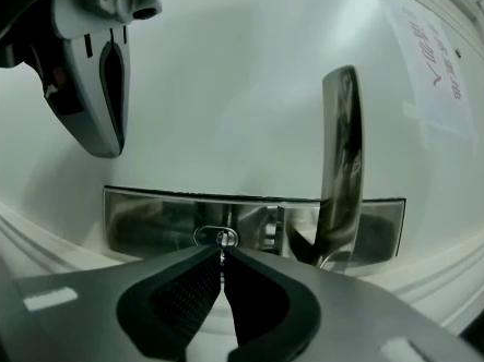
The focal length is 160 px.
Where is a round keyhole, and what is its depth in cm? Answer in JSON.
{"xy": [214, 237], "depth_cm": 13.3}
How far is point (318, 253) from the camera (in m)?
0.085
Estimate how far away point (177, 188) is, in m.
0.148
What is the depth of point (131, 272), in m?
0.066
